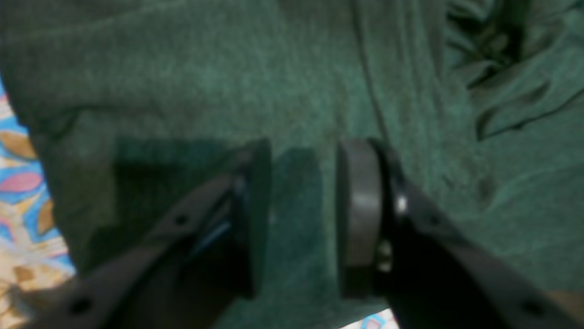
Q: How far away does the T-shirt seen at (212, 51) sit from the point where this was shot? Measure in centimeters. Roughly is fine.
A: 16
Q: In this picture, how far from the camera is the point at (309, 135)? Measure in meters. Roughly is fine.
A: 0.17
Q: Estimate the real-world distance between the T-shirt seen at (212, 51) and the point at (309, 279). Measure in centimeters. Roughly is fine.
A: 11
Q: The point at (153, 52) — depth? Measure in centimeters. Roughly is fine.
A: 15
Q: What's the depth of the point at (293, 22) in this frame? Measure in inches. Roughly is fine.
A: 6
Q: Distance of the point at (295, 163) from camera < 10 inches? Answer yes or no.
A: Yes.
